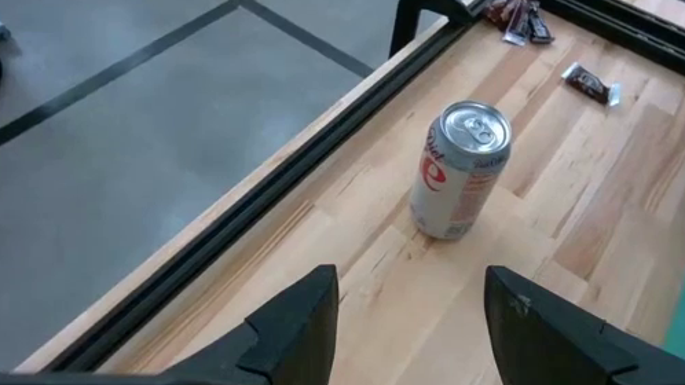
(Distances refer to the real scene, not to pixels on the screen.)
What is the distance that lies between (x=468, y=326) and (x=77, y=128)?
1.645m

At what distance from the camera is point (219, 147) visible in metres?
1.584

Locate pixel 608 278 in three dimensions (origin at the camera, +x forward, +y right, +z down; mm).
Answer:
(394, 249, 80)

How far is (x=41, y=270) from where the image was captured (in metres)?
1.298

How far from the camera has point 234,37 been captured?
195.0cm

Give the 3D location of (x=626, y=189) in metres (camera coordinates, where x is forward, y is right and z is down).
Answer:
(0.456, 0.305, -0.004)

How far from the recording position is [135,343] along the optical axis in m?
0.352

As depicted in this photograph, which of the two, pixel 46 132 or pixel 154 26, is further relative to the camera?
pixel 154 26

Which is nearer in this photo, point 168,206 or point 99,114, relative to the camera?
point 168,206

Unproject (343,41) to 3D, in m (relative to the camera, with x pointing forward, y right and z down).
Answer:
(1.964, 0.007, -0.651)

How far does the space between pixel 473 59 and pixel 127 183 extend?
1263mm

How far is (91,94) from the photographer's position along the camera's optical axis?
171.5cm

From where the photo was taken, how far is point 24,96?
168.8 centimetres

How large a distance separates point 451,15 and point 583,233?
32.7 cm

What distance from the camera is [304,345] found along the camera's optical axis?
7.1cm

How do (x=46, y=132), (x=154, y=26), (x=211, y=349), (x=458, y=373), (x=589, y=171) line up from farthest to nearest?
1. (x=154, y=26)
2. (x=46, y=132)
3. (x=589, y=171)
4. (x=458, y=373)
5. (x=211, y=349)

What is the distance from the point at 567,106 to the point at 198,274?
0.453 metres

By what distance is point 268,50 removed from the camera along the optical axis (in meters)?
1.912

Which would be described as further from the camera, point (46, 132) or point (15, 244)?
point (46, 132)

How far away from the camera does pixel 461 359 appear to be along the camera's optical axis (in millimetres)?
350

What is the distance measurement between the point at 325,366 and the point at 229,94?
1.757 metres

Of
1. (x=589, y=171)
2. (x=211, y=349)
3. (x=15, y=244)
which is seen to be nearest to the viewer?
(x=211, y=349)

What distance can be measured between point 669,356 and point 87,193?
163.3 centimetres
